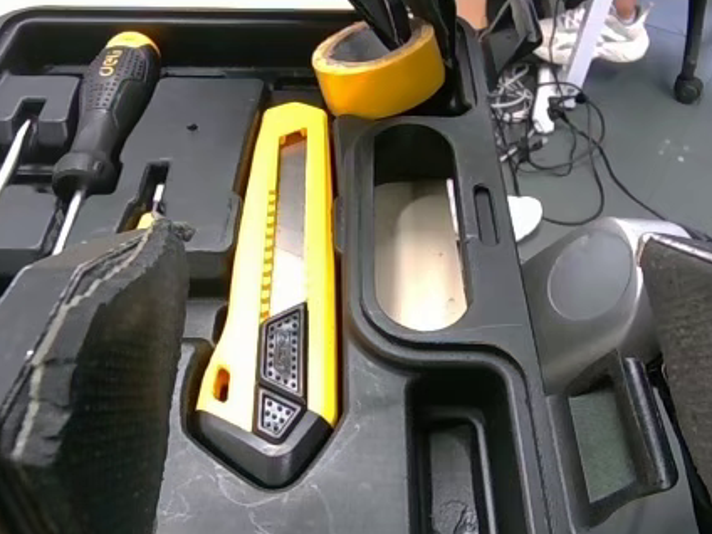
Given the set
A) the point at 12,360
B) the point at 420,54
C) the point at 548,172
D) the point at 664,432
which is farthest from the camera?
the point at 548,172

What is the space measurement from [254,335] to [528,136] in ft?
3.936

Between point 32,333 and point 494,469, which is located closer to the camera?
point 32,333

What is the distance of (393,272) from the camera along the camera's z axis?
21.7 cm

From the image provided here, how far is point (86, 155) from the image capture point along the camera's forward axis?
8.45 inches

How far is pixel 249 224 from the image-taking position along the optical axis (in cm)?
20.2

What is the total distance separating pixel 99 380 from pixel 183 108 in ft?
0.620

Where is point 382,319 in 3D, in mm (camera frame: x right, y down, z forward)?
(7, 14, 170)

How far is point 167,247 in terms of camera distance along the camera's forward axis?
0.290 ft

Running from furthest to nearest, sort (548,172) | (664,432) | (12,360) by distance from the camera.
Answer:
(548,172)
(664,432)
(12,360)

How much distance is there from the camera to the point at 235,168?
8.56 inches

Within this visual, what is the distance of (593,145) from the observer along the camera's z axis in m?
1.271

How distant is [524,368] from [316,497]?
5.8 cm

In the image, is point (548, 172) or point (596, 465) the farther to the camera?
point (548, 172)

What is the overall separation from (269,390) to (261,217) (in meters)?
0.062

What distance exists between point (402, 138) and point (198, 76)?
100mm

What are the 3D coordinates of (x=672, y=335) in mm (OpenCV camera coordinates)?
(45, 10, 91)

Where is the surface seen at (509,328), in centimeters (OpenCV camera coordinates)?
(3.9, 1.6, 16.7)

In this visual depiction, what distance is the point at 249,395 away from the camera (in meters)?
0.163

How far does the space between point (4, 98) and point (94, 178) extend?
6.0 cm

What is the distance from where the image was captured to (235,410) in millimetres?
161

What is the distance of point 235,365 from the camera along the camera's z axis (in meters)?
0.169

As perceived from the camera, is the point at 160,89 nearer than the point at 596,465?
No
